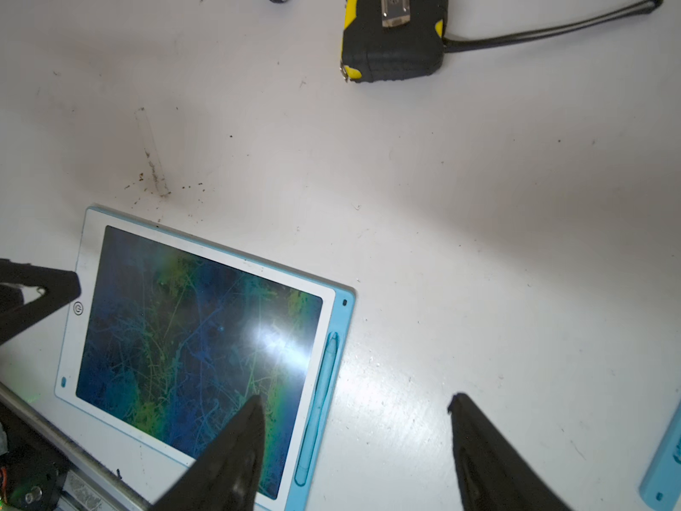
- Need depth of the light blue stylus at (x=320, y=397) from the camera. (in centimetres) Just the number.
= 23.5
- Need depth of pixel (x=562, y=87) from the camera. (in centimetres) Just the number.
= 19.4
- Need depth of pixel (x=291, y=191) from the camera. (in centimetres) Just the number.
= 24.2
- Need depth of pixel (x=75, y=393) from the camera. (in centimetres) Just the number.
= 29.6
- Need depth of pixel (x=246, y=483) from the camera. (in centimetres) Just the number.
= 8.5
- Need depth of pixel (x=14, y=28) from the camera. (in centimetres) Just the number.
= 31.7
